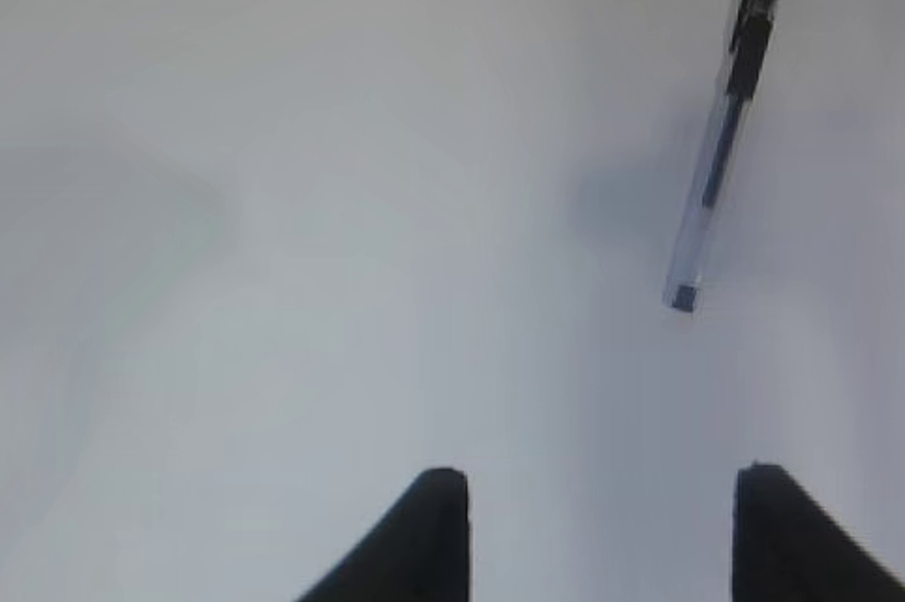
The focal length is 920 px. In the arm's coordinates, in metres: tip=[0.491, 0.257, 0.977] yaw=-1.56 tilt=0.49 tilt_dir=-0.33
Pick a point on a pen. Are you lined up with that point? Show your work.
Pen: pixel (759, 0)
Spot straight below the gripper: (490, 435)
Gap right in the image ≈ 0.097 m
Gap up in the image ≈ 0.160 m
Image right, in the arm's axes = (cos(yaw), sin(yaw)) = (cos(-1.56), sin(-1.56)) = (0.011, -1.000)
Image up, in the arm's axes = (-sin(yaw), cos(yaw)) = (1.000, 0.011)
Move = gap right × image right + gap up × image up = 0.097 × (0.011, -1.000) + 0.160 × (1.000, 0.011) = (0.161, -0.095) m
Goal = tip + move = (0.491, 0.257) + (0.161, -0.095) = (0.652, 0.162) m
Length of the move = √(0.161² + (-0.095)²) = 0.187 m
Lined up (within 0.02 m)? 0.187 ≥ 0.02, so no
